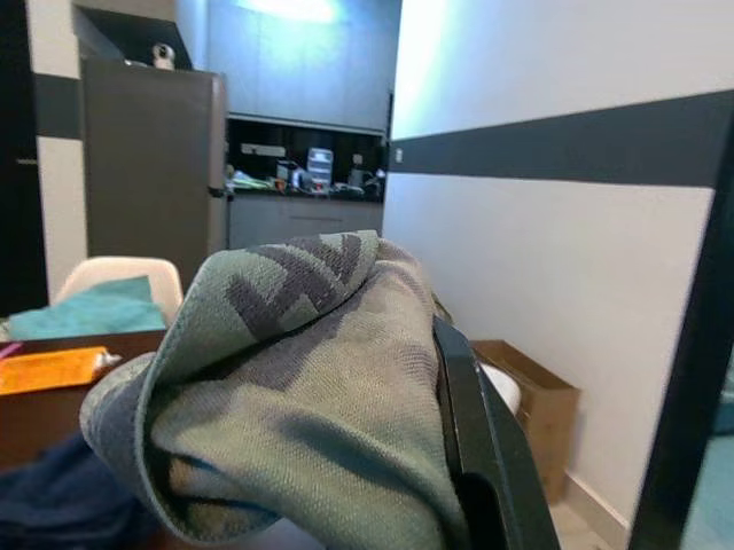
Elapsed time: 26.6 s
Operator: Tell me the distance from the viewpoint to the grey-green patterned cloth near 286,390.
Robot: 74 mm
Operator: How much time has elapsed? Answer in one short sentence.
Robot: The elapsed time is 26.6 seconds.
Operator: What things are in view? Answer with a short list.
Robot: Patterned cloth, fridge, chair, table, cabinets, box, orange packet
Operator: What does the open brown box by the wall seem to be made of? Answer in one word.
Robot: Cardboard
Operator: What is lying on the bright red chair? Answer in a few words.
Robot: The chair is white; a teal cloth
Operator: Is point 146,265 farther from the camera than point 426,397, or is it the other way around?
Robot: point 146,265
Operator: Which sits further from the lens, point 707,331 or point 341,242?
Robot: point 707,331
